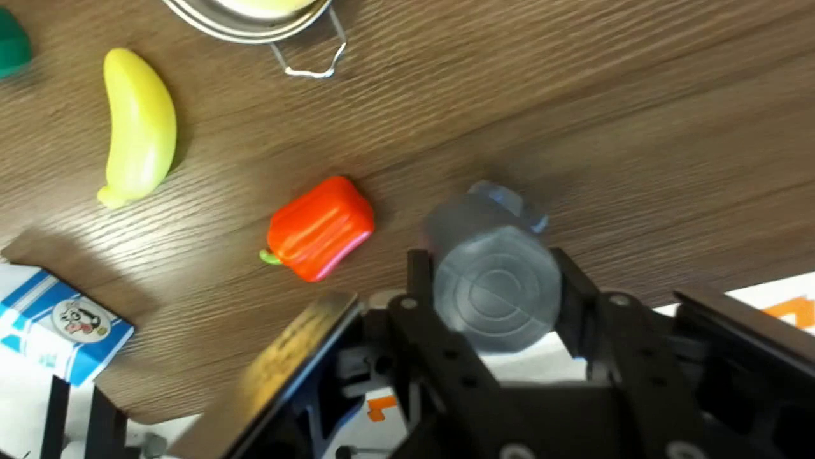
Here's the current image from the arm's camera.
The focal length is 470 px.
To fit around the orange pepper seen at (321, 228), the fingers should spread 6 cm.
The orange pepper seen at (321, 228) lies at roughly 26 cm from the camera.
